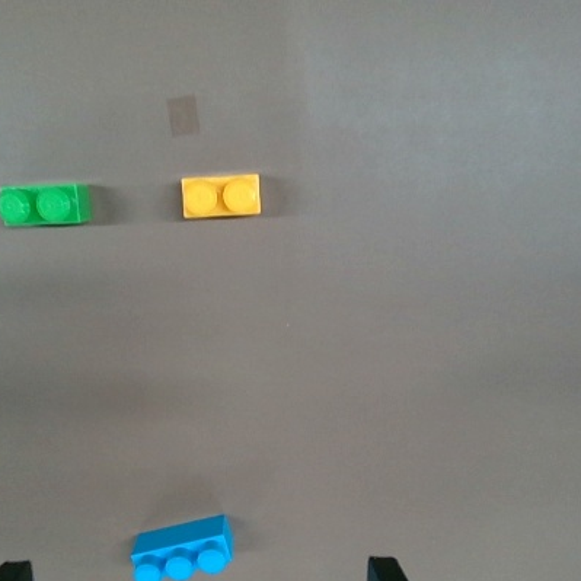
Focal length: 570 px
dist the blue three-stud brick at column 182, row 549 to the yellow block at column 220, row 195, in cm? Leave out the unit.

33.5

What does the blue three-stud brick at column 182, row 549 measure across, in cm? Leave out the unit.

5.5

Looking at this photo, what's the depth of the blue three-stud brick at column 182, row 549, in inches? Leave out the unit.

21.7

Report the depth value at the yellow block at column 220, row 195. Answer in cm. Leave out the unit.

45.5

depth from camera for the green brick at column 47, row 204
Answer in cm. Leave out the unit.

44.4

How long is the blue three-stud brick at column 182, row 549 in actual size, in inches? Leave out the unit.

4.0

